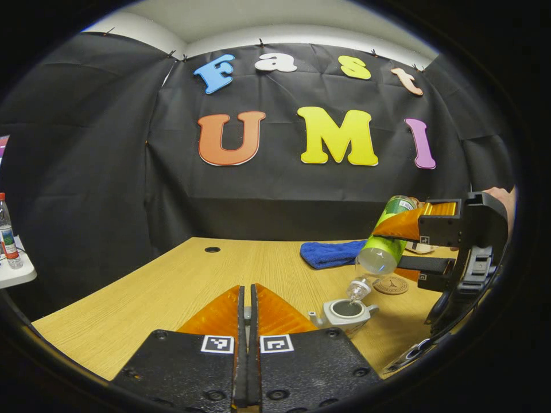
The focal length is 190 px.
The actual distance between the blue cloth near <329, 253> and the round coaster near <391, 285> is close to 204 mm.
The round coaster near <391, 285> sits 309 mm from the camera.
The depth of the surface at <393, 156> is 669 mm.
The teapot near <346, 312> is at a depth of 180 mm.
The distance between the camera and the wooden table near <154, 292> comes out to 250 mm.
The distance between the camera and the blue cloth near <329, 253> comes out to 474 mm.
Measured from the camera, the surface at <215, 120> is 720 mm away.
